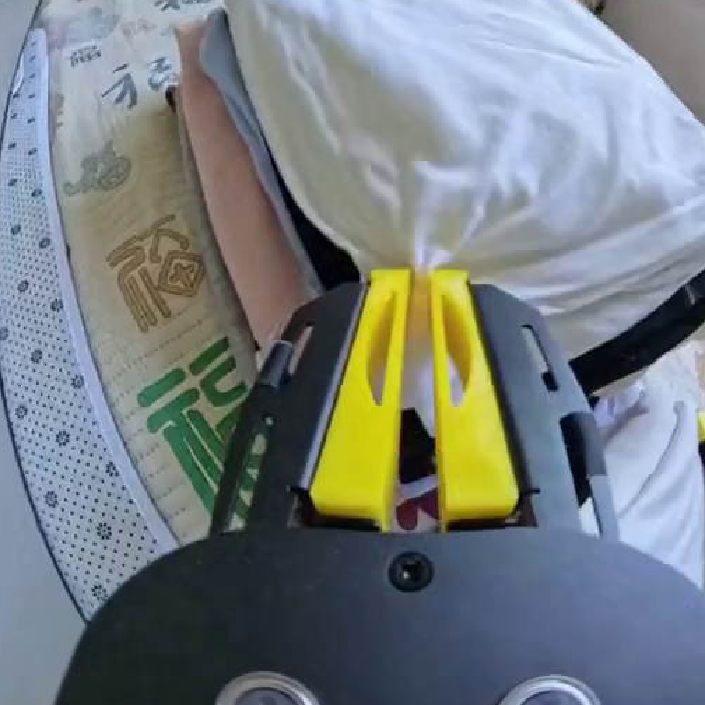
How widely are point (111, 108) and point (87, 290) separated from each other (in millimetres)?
265

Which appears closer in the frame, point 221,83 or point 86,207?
point 221,83

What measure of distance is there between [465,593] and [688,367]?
20.64 inches

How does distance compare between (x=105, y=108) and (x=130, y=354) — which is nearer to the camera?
(x=130, y=354)

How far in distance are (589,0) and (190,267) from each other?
1296mm

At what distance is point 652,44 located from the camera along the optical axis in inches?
28.81

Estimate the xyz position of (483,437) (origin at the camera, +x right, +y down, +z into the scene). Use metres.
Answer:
(0.025, 0.017, 0.074)

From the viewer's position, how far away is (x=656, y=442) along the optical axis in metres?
0.224

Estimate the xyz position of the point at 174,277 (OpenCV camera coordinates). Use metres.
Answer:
(-0.158, -0.059, 0.325)

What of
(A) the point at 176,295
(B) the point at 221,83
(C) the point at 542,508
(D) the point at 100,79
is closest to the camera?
(C) the point at 542,508

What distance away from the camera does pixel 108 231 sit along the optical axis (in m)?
0.328

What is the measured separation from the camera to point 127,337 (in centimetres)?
30.1

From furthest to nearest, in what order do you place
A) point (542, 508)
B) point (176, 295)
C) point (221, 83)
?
point (176, 295) → point (221, 83) → point (542, 508)

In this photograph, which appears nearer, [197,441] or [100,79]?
[197,441]

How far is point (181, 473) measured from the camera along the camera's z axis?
27.6 centimetres

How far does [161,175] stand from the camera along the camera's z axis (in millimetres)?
358

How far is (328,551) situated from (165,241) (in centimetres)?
34.9

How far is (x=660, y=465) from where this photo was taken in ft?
0.704

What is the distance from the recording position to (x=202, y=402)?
0.297 metres

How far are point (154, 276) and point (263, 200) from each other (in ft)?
0.417

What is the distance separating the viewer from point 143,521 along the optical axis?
0.840 feet

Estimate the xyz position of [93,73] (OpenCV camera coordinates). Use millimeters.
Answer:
(-402, -366, 409)

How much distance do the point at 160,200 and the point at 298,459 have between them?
14.39 inches
